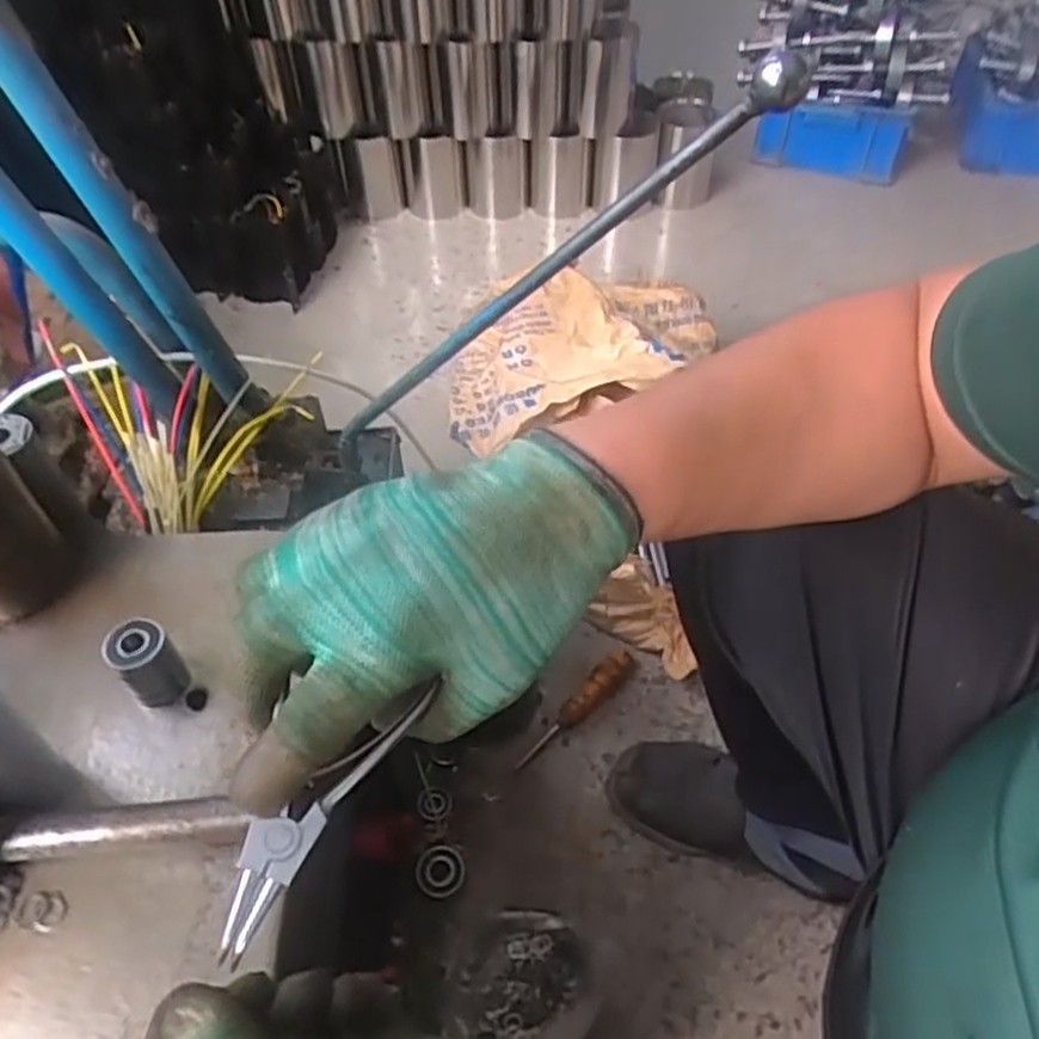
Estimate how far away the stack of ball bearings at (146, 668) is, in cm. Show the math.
Endpoints: (115, 627), (181, 699)
Real size ≈ 5.3 cm
Size in the image = √((181 − 115)² + (699 − 627)²) = 98 px
Focal length ≈ 820 px
Depth = focal length × real size ÷ size in the image = 820 × 5.3 ÷ 98 = 44.3 cm
